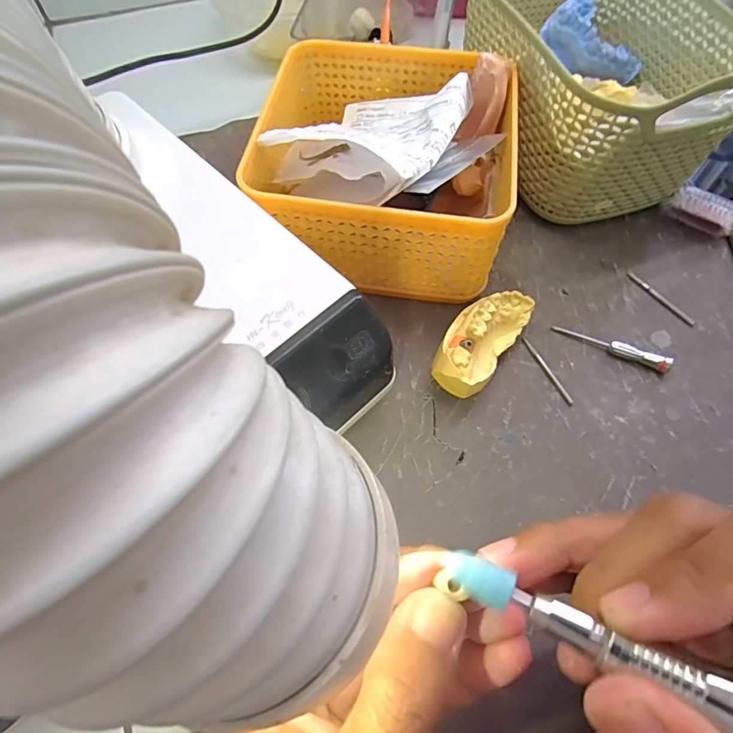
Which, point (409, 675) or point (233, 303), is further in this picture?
point (233, 303)

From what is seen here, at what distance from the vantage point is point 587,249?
11.00 inches

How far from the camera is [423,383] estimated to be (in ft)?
0.776

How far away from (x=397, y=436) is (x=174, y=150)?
0.173 m

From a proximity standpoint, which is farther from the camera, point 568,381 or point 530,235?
point 530,235

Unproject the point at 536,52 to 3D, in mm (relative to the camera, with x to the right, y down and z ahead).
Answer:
(87, -160, 237)

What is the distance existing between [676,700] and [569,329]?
185 millimetres

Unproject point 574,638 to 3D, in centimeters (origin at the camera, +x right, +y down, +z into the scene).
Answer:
(5.0, 6.5, 11.1)

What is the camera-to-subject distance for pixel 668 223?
29.0 centimetres

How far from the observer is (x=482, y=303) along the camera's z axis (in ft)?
0.746

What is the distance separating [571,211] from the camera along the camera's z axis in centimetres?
26.8

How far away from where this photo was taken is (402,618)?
121 millimetres

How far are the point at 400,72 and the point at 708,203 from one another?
20.0 cm

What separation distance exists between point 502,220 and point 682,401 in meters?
0.132

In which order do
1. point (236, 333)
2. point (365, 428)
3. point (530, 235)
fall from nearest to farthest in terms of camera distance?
point (236, 333)
point (365, 428)
point (530, 235)

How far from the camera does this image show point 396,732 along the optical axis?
0.355 ft

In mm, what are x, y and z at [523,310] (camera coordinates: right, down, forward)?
(81, -29, 239)

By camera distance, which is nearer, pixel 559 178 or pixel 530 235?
pixel 559 178

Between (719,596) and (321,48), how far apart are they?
30.6 cm

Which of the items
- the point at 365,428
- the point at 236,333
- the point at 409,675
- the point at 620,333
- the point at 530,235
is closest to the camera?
the point at 409,675

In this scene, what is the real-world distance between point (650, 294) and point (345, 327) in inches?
7.56

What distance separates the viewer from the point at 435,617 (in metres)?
0.120

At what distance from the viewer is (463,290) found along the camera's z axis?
0.814 ft
